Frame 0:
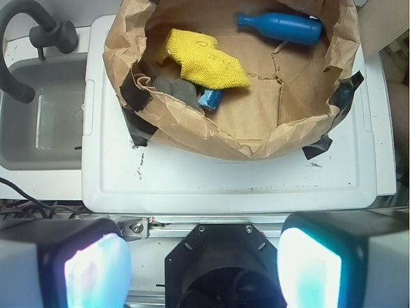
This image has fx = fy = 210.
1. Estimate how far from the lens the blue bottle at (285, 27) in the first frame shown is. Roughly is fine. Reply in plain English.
11 inches, roughly.
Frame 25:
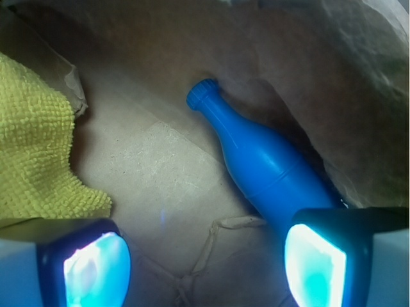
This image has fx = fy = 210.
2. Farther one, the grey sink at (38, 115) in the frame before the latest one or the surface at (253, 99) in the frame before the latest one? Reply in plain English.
Probably the grey sink at (38, 115) in the frame before the latest one.
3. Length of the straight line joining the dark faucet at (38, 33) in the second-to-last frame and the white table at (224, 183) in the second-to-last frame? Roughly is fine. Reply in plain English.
It comes to 14 inches.
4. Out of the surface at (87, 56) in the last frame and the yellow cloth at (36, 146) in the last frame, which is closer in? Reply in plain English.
The yellow cloth at (36, 146) in the last frame, it seems.
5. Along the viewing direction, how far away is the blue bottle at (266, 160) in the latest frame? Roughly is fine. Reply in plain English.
About 4 inches.
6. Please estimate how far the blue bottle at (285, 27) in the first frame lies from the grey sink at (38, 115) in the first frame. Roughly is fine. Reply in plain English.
It's about 17 inches.
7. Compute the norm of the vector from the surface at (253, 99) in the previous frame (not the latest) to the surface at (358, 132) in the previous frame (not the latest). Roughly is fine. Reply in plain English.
approx 6 inches
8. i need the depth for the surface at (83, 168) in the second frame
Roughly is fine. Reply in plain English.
About 4 inches.
